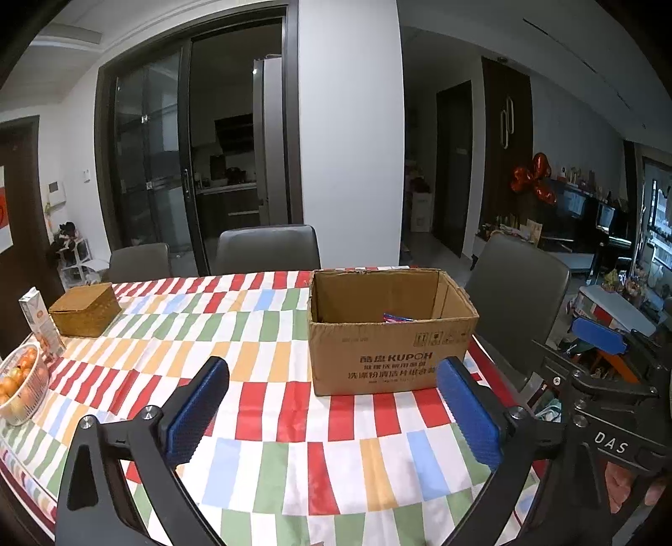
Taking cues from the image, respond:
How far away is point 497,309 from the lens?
75.2cm

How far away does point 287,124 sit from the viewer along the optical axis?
1210mm

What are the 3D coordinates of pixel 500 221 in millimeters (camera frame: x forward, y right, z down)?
(2149, 1679, -644)

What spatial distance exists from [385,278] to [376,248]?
1188mm

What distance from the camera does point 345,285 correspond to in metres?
0.442

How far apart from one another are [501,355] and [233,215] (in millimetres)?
3458

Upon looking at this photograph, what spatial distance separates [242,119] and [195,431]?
12.488 feet

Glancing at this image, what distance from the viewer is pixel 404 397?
373 mm

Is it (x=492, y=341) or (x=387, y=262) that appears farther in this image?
(x=387, y=262)

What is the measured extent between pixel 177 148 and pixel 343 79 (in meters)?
1.117

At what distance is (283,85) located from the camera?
43.88 inches

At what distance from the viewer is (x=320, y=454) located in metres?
0.291

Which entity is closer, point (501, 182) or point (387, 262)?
point (387, 262)

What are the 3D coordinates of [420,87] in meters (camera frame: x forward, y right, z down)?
(2.757, 1.257, -2.853)

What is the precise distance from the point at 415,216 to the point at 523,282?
9.982 feet

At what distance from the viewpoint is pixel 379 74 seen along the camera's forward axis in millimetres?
1071

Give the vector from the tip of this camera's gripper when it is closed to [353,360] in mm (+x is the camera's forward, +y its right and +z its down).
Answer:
(206, 28, 66)

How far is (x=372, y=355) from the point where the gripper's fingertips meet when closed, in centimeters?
21.6

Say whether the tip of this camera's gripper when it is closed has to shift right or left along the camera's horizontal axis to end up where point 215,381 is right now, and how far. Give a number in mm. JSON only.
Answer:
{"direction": "left", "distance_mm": 50}

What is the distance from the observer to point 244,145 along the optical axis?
10.128ft

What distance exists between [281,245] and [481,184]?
2250 millimetres

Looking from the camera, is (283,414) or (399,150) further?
(399,150)

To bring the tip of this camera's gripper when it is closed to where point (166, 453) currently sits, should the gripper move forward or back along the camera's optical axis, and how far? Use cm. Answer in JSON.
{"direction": "back", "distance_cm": 7.5}

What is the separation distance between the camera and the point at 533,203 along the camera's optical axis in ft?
6.510

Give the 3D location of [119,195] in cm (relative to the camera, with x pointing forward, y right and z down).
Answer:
(136.7, -162.3, -68.3)

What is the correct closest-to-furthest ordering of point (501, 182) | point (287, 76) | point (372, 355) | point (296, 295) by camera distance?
point (372, 355) → point (296, 295) → point (287, 76) → point (501, 182)

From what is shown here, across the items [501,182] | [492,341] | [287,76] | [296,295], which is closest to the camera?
[296,295]
